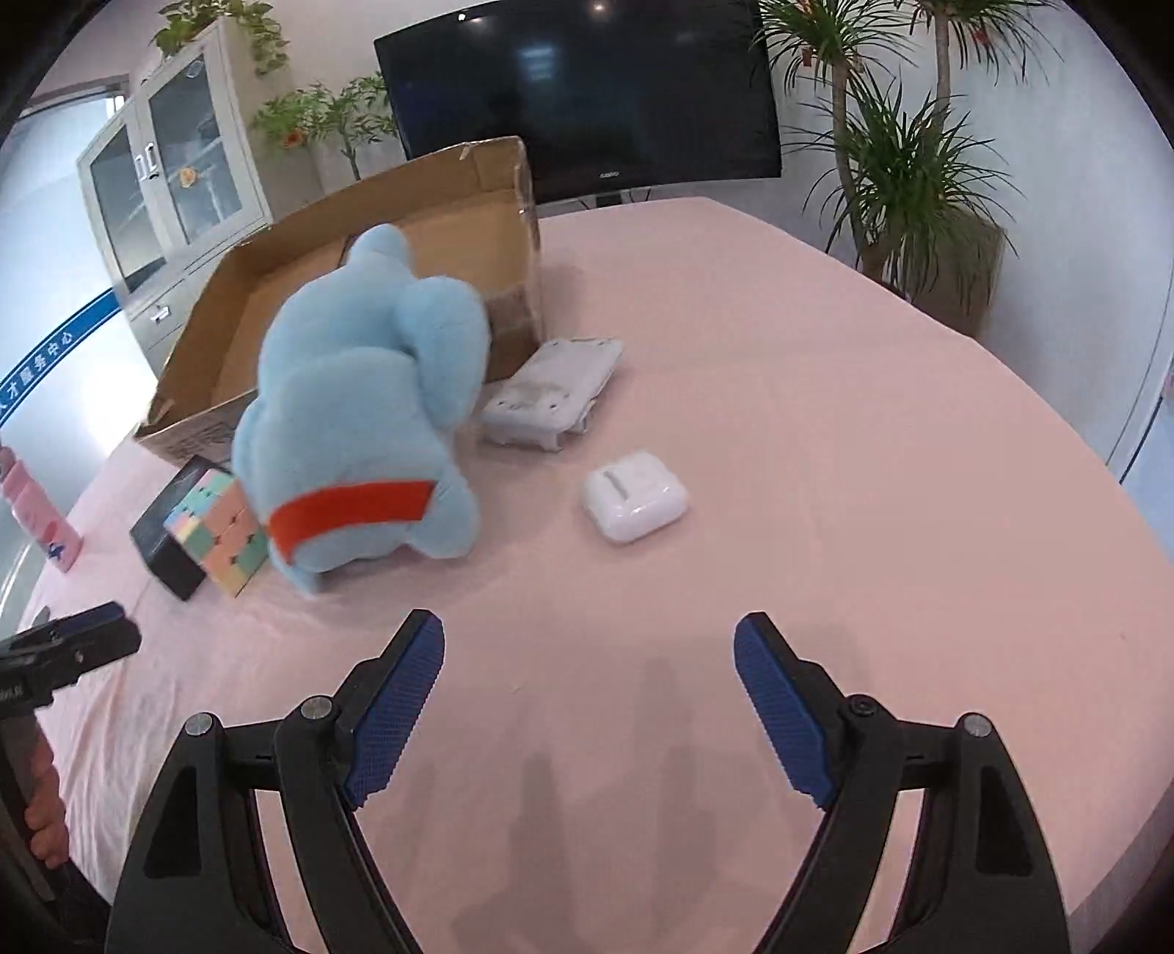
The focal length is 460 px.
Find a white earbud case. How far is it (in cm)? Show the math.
Pixel: (634, 495)
Edge pixels: (616, 461), (652, 533)
Size in the image = sqrt((652 - 616)**2 + (533 - 461)**2) = 80 px
Actual size ~ 3.9 cm
Distance = focal length * actual size / size in the image = 460 * 3.9 / 80 = 22.4 cm
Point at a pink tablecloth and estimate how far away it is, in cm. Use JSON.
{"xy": [807, 439], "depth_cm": 24.5}
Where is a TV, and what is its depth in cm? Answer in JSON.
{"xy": [587, 96], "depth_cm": 86.9}
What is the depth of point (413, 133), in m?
0.867
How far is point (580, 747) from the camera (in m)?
0.152
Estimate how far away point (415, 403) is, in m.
0.182
